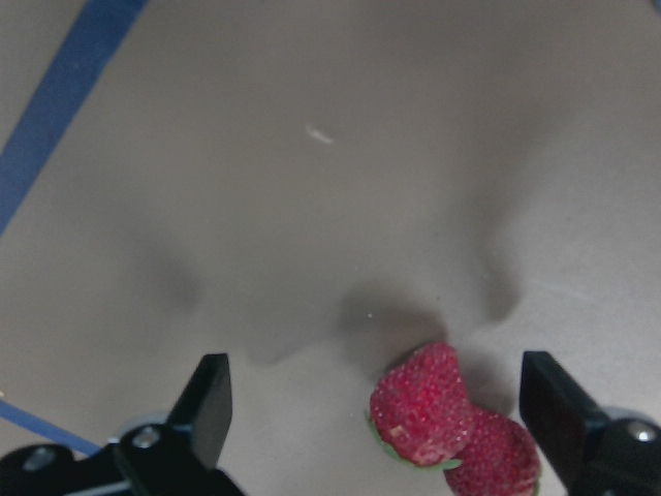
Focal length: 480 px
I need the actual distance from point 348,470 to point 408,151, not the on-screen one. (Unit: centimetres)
It's about 13.7cm.
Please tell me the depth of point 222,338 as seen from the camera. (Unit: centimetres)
Somewhere near 15.5cm.
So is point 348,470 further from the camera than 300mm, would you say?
nope
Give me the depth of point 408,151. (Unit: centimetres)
Approximately 11.7cm.
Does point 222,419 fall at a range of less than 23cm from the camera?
yep
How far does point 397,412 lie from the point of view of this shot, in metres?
About 0.139m from the camera.
